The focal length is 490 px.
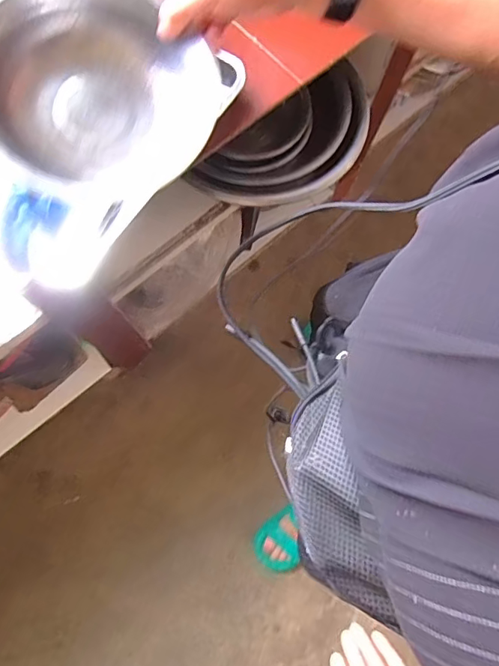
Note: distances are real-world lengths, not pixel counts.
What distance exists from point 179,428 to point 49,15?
1174 mm

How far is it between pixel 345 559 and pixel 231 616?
1078 mm

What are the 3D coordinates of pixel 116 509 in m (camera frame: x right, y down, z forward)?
(-0.369, 0.479, 1.372)

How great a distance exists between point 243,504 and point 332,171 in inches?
36.29

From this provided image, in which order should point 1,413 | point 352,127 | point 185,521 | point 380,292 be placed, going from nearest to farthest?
point 380,292 → point 352,127 → point 1,413 → point 185,521

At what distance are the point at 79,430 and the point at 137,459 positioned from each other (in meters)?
0.190

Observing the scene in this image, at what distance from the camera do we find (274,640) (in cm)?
130.3

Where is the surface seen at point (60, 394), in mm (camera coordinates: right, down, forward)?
(-503, 159, 1286)

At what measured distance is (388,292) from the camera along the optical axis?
247 mm

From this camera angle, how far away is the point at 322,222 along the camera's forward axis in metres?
1.670

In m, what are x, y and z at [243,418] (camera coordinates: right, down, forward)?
(-0.022, 0.237, 1.421)

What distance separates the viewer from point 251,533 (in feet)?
4.472

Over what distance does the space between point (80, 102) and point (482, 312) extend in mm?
386

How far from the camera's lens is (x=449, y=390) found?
0.209 metres

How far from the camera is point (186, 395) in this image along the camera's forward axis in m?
1.444

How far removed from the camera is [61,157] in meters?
0.421

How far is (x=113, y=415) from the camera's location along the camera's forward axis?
1.427 metres

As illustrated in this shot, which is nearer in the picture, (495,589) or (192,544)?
(495,589)

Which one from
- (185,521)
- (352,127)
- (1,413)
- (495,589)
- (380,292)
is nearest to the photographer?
(495,589)

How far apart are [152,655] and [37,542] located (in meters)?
0.404

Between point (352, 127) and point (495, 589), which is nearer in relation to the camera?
point (495, 589)

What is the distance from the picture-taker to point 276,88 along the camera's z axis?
71.4 centimetres
